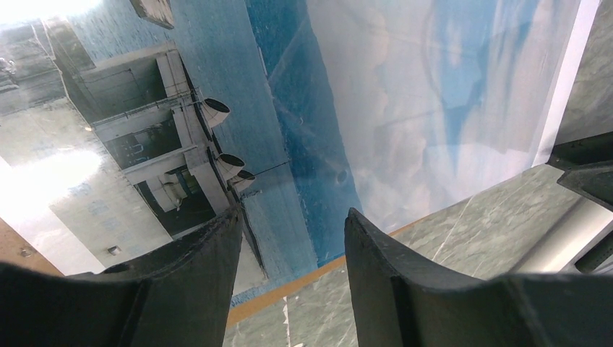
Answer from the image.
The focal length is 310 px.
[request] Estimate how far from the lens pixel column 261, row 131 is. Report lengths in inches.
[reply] 5.3 in
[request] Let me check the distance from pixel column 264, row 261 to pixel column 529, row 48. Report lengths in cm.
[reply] 19.0 cm
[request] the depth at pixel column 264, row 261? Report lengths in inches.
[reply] 6.9 in
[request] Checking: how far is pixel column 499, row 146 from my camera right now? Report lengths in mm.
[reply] 205 mm
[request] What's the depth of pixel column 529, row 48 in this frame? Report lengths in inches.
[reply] 6.8 in
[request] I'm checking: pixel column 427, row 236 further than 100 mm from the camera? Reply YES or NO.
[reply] YES
